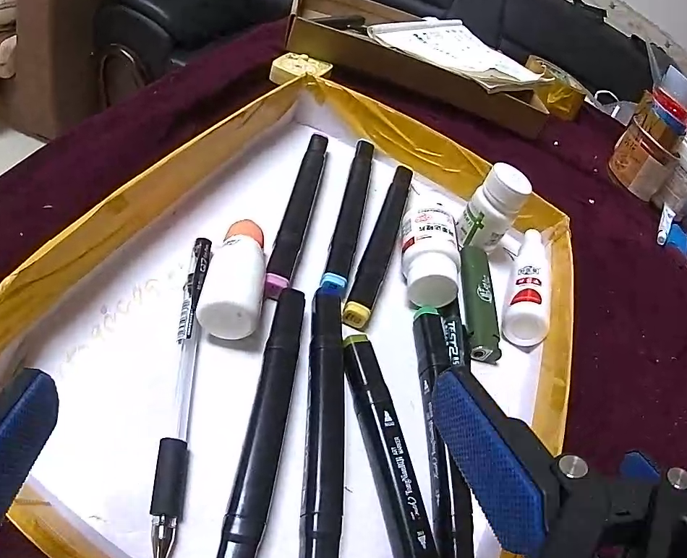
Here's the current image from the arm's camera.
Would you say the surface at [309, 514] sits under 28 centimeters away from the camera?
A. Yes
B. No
A
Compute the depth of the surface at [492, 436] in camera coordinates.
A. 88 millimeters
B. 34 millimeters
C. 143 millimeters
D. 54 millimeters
A
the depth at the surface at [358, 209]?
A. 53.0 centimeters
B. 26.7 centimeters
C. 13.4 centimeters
B
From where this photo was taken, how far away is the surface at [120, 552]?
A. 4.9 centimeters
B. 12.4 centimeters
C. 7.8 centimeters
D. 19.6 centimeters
B
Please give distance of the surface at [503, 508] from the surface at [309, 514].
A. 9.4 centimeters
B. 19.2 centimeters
A
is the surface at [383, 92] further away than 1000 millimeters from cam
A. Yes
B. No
B
